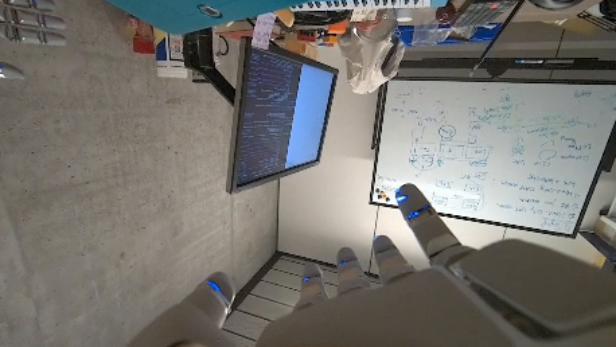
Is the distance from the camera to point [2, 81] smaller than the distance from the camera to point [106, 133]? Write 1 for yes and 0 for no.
1

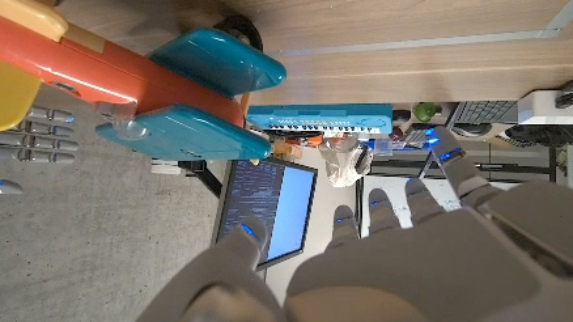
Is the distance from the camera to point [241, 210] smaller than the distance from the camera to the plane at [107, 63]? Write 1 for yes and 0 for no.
0

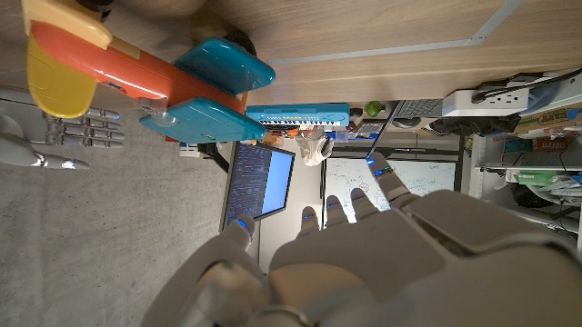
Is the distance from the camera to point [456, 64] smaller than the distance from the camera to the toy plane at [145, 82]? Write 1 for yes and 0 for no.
0

